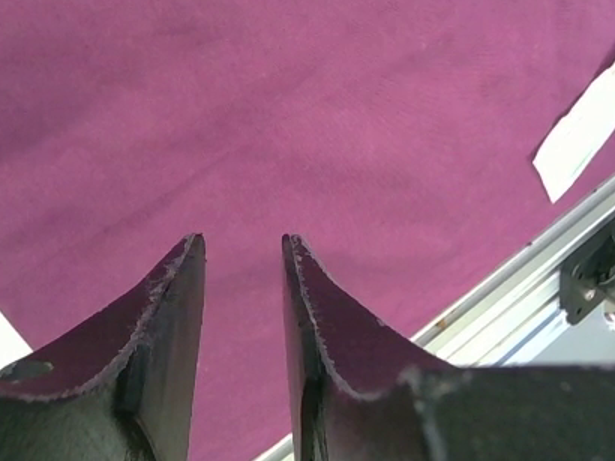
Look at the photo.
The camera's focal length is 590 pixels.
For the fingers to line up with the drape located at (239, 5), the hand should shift 0.5 cm left.
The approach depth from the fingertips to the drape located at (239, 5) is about 9.7 cm.
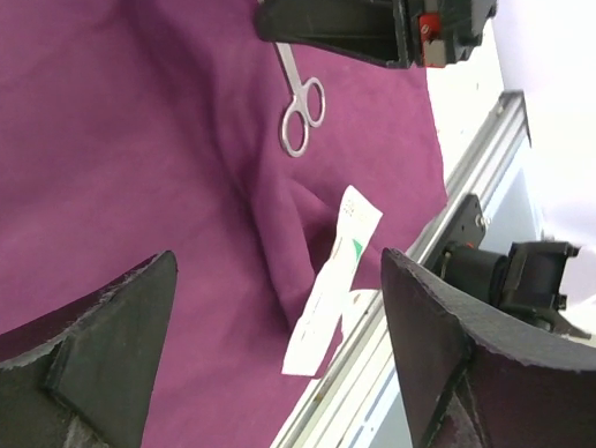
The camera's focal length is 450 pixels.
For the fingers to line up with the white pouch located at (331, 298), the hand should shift 2.9 cm right.
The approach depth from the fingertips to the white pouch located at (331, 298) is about 7.5 cm.
